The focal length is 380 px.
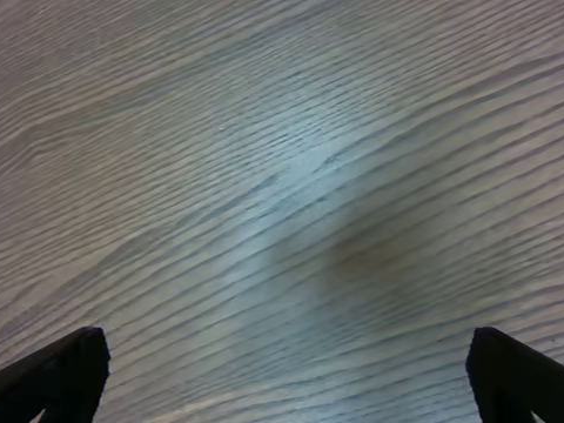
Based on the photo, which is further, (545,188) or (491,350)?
(545,188)

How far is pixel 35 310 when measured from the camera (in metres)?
0.275

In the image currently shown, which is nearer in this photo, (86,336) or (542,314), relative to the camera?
(86,336)

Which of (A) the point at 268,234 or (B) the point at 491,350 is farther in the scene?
(A) the point at 268,234

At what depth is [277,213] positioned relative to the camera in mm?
248

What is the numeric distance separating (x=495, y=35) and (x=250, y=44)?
0.150m

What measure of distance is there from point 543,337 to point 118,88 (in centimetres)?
31.6

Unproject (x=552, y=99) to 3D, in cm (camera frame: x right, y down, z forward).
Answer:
(16.1, -6.6, 22.3)

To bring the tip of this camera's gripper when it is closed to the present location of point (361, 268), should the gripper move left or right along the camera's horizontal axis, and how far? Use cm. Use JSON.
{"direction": "right", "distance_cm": 5.0}

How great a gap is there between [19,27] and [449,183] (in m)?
0.314

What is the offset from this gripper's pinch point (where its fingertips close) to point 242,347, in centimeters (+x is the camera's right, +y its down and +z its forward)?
(-2.6, 5.6, 15.9)

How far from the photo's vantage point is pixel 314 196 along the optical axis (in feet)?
0.802

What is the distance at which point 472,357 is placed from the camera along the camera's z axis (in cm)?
9.4

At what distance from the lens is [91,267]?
0.877 ft

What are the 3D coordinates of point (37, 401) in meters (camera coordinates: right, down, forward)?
(-0.046, 0.035, 0.070)

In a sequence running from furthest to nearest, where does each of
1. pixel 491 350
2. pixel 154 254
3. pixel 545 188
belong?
pixel 154 254, pixel 545 188, pixel 491 350

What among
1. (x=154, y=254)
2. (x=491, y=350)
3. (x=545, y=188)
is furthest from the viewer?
(x=154, y=254)

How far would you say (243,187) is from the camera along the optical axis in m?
0.251

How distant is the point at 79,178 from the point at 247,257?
0.132 m

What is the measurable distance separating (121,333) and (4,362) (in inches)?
3.86

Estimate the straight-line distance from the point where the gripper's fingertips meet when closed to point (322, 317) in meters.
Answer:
0.157

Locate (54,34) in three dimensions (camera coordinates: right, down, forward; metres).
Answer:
(-0.160, -0.124, 0.265)

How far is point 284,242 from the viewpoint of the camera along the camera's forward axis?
248mm

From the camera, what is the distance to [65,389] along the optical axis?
0.079 m

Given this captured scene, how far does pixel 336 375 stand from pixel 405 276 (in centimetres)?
7.8

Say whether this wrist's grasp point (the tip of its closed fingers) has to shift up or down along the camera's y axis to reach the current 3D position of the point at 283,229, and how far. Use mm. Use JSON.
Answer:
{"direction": "up", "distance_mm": 23}

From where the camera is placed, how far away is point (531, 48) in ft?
0.735
